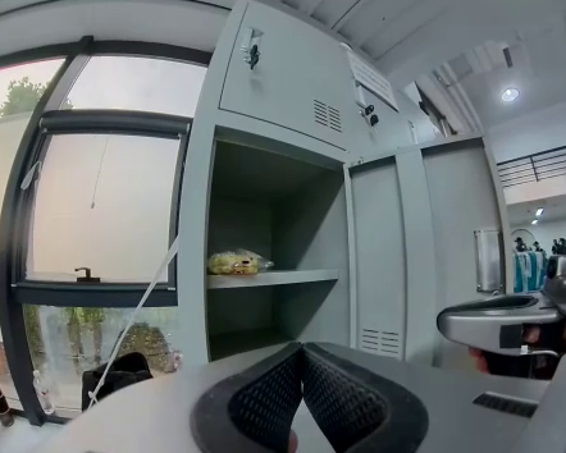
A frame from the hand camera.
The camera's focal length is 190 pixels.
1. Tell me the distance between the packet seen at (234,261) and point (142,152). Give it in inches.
Best guess: 36.4in.
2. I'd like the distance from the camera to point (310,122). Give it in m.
Around 0.341m.
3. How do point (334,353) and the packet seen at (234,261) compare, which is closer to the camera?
Point (334,353) is in front.
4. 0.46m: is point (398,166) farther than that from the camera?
no
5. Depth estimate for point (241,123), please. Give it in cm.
27.6cm from the camera.
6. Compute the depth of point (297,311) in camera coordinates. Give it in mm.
Its depth is about 498mm.
